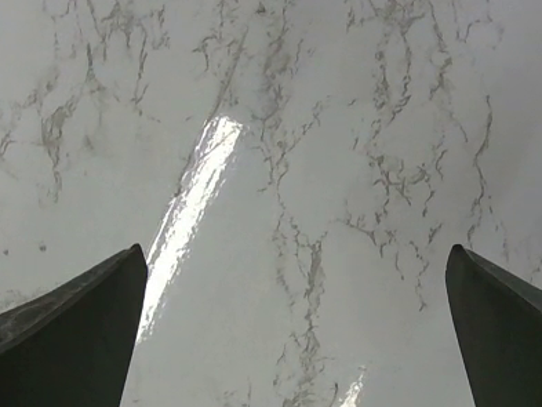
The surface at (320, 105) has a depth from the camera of 24.2 centimetres.
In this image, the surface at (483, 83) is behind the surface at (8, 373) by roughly 13.8 centimetres.
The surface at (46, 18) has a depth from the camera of 27.2 centimetres.
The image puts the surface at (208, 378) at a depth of 27.3 centimetres.
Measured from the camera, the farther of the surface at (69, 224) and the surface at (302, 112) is the surface at (69, 224).
